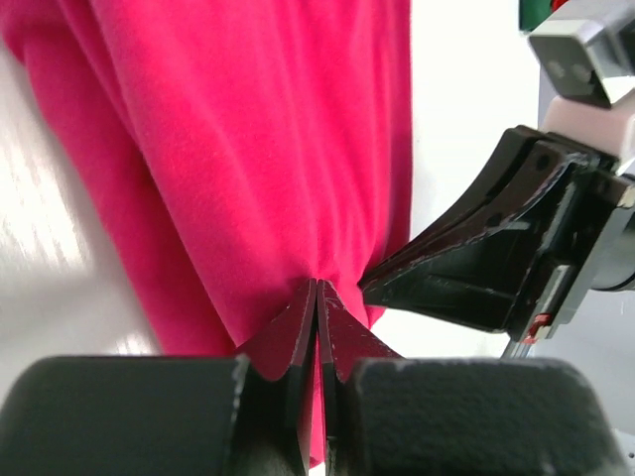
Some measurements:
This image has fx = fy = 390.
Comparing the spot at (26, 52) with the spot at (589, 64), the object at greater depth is the spot at (589, 64).
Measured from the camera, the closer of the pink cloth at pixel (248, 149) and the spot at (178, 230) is the spot at (178, 230).
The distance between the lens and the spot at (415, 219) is 0.30m.
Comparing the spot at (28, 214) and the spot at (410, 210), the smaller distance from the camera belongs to the spot at (28, 214).
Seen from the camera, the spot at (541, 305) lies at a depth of 0.19m.
